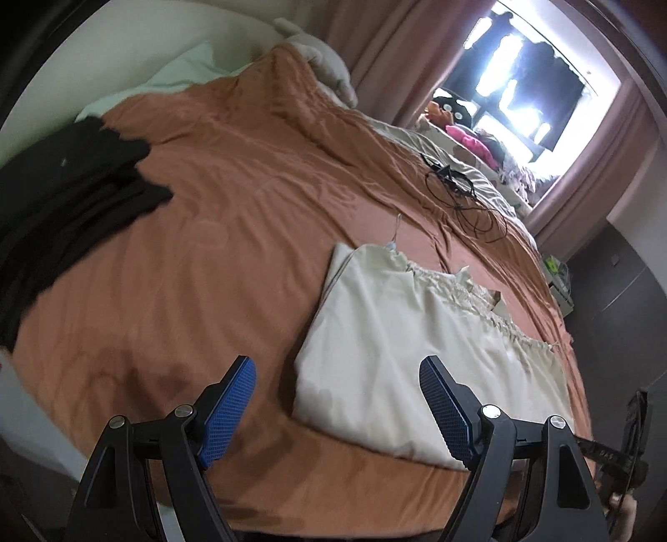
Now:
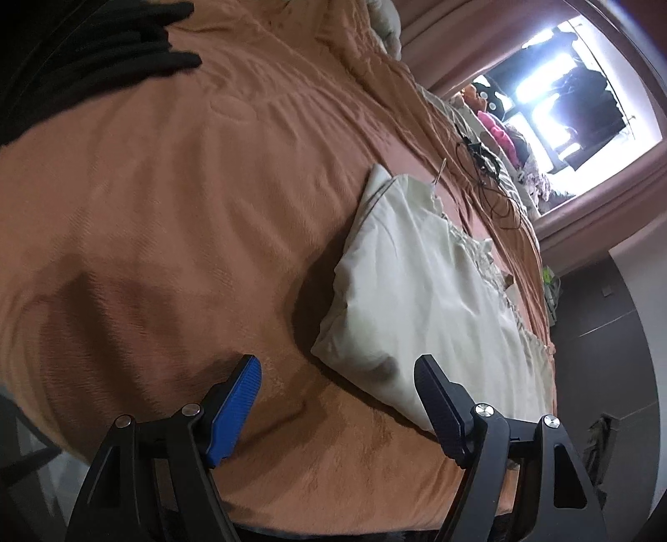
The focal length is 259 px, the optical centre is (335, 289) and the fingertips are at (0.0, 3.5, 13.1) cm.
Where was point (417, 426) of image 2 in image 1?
[390, 455]
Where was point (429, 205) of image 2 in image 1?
[391, 264]
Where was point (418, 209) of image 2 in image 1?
[380, 274]
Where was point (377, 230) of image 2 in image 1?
[326, 321]
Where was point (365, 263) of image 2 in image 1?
[312, 356]
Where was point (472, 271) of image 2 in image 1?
[437, 314]
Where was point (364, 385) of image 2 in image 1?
[333, 431]
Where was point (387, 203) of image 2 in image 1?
[340, 287]
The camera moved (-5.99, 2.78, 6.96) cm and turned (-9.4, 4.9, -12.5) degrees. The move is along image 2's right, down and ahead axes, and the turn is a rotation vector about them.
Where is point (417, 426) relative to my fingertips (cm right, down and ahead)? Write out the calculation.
In image 1: (390, 455)
Lens distortion: too large to triangulate
Depth ≈ 17.7 cm
Right of the camera ≈ 6.5 cm
Down from the camera ≈ 10.9 cm
Offset = (right, down, depth) - fingertips = (6.5, 10.9, 17.7) - (0.0, 3.5, 13.1) = (6.5, 7.4, 4.6) cm
Would closing now pinch that exact spot? no
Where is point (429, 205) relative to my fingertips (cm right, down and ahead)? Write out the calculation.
In image 1: (391, 264)
Lens distortion: too large to triangulate
Depth ≈ 30.2 cm
Right of the camera ≈ 12.0 cm
Down from the camera ≈ -10.7 cm
Offset = (right, down, depth) - fingertips = (12.0, -10.7, 30.2) - (0.0, 3.5, 13.1) = (12.0, -14.2, 17.1) cm
Would closing now pinch that exact spot? no
